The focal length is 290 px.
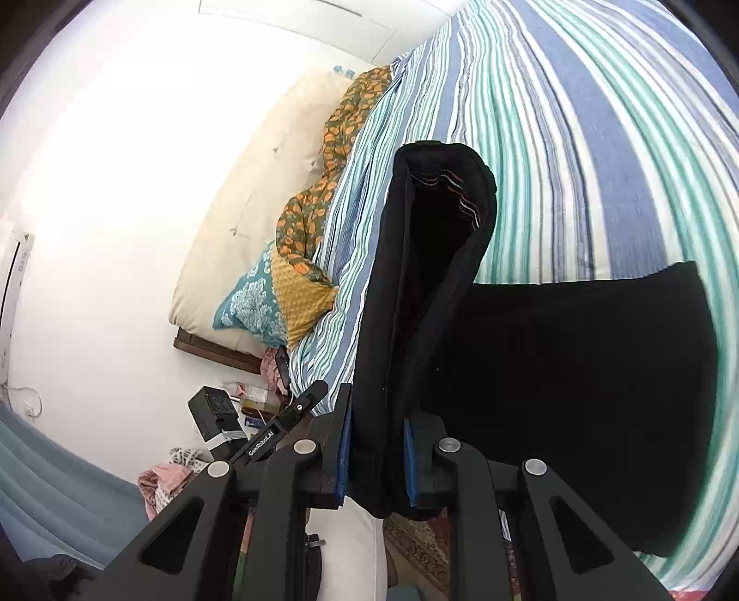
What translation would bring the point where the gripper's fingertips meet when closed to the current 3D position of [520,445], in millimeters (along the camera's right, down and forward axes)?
(109, 59, 47)

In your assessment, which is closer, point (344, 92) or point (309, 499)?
point (309, 499)

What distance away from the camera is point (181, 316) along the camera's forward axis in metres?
0.937

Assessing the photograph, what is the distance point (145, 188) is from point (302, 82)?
998 millimetres

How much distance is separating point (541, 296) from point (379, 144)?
77.1 centimetres

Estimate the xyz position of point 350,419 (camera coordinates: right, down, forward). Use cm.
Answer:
(-0.8, 3.4, 9.1)

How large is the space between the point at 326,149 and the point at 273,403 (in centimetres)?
108.6

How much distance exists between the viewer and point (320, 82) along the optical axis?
1.166 meters

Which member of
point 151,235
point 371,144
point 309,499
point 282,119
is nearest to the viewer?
point 309,499

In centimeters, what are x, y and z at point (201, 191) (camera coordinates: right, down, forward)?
(-76.3, -55.7, 100.6)

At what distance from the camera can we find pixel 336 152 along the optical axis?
100.2cm

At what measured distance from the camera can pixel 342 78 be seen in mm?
1242

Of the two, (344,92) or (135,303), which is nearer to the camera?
(135,303)

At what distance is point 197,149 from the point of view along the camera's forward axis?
3.252 ft

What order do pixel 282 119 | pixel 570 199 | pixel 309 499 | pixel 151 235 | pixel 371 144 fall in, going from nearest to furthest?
pixel 309 499, pixel 570 199, pixel 371 144, pixel 151 235, pixel 282 119

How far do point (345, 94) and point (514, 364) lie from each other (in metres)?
1.455

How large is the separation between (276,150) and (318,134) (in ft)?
0.716

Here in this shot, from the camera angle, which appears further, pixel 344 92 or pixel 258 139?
pixel 344 92

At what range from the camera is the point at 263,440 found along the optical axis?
230 mm

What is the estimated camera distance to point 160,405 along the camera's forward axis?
95.2 centimetres

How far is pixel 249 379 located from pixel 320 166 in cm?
99.7

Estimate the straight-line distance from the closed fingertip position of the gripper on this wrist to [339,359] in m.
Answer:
0.440

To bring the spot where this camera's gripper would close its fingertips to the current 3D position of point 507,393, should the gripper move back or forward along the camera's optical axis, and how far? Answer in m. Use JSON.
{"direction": "forward", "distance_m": 0.074}

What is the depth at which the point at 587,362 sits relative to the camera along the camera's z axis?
153 mm

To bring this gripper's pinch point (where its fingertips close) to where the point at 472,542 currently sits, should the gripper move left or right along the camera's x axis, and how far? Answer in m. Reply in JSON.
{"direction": "right", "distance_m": 0.019}

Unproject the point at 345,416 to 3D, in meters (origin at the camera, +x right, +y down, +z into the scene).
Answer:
(-0.009, 0.033, 0.092)

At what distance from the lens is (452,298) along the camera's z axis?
98 mm
